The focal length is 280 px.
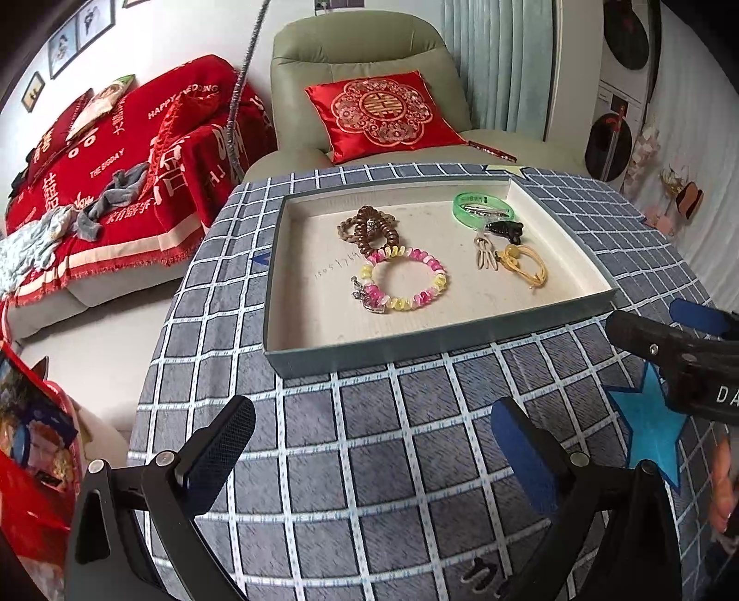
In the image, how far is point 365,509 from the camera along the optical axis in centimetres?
13.4

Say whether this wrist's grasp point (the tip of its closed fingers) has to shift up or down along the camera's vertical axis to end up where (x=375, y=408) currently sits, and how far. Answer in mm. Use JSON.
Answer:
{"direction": "down", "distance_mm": 24}

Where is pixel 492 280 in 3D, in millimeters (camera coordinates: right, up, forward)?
(105, 32, 235)

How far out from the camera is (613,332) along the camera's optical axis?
0.109m

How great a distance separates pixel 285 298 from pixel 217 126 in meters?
0.903

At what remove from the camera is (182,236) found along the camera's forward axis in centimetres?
69.3

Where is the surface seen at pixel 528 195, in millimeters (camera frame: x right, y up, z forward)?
(189, 146, 287)

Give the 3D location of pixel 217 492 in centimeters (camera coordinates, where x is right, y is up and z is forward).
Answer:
(-4.9, -5.6, 6.8)

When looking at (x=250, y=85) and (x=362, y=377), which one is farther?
(x=250, y=85)

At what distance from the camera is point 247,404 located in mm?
99

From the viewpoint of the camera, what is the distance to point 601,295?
0.179 meters

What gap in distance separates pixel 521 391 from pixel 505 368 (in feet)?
0.069

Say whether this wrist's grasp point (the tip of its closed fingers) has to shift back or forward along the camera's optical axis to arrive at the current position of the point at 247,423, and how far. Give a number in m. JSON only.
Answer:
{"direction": "back", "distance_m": 0.034}

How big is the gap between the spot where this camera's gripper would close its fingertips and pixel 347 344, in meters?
0.041

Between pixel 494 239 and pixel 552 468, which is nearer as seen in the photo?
pixel 552 468

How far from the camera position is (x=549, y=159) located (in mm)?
630

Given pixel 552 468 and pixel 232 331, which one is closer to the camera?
pixel 552 468

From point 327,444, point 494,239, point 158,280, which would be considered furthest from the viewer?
point 158,280

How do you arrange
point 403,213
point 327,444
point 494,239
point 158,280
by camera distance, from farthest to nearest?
point 158,280
point 403,213
point 494,239
point 327,444

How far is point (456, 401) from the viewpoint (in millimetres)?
173

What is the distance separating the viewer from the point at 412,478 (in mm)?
144

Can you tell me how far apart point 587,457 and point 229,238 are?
0.372 metres

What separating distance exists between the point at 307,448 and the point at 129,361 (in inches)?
46.18

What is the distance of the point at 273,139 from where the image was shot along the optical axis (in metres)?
1.123

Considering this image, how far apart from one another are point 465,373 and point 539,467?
12.1 centimetres

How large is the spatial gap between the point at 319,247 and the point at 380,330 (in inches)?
4.64

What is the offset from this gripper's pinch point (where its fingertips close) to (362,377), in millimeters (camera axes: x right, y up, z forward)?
(-7, -6, 58)
